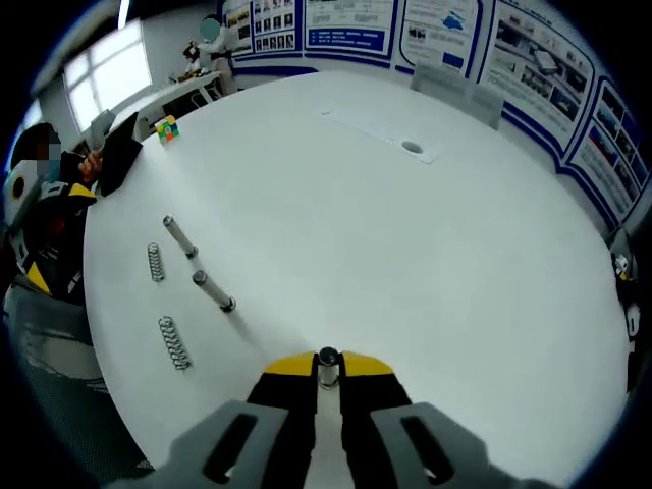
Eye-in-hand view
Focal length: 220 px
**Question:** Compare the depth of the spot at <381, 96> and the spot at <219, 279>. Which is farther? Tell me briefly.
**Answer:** The spot at <381, 96>, I'd say.

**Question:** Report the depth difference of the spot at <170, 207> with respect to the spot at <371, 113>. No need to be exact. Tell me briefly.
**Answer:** -0.18 metres, approximately.

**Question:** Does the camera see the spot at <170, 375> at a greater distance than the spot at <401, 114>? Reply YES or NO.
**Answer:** NO

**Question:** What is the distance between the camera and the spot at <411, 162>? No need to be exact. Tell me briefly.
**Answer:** It's about 0.31 metres away.

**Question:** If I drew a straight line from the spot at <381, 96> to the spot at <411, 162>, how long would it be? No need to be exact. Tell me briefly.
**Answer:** ~0.42 metres

